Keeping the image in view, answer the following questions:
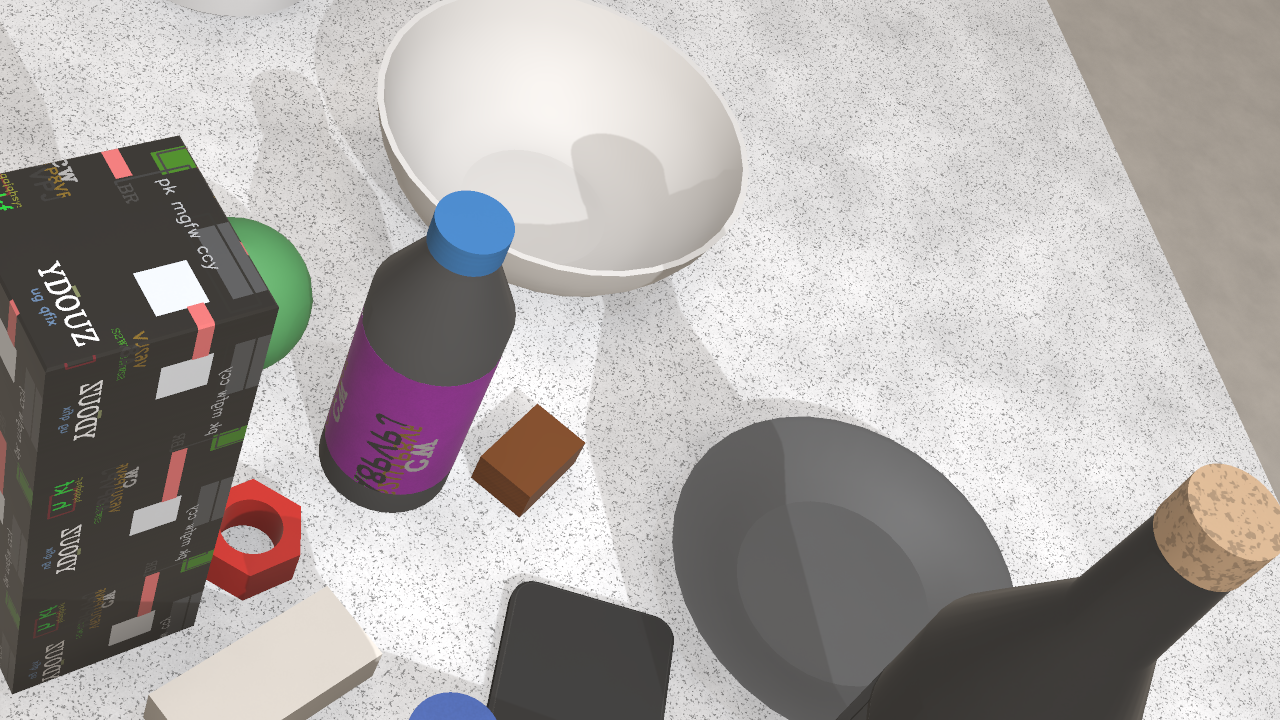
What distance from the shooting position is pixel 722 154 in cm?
84.9

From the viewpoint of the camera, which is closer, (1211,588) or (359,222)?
(1211,588)

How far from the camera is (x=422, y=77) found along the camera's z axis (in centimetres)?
83.6

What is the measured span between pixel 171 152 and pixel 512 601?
260 mm

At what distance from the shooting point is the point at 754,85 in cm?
96.8

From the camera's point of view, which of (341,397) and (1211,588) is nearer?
(1211,588)

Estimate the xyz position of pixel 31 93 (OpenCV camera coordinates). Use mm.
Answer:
(-281, -123, 798)

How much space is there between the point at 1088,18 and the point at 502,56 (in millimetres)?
1743

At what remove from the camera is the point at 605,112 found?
88.4 centimetres

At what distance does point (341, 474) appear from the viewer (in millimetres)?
718

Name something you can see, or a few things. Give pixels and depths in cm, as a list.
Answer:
- plate (821, 557): 78.3 cm
- bowl (564, 138): 88.4 cm

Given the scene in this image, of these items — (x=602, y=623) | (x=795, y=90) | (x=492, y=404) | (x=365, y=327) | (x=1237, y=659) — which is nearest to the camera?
(x=365, y=327)

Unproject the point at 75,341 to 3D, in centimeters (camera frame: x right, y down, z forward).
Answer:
(-15.8, -0.5, 48.5)

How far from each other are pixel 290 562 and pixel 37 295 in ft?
0.713

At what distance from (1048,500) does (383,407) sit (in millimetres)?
356

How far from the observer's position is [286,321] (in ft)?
2.327

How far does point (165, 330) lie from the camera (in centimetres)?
49.6

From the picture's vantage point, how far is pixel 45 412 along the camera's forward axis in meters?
0.492
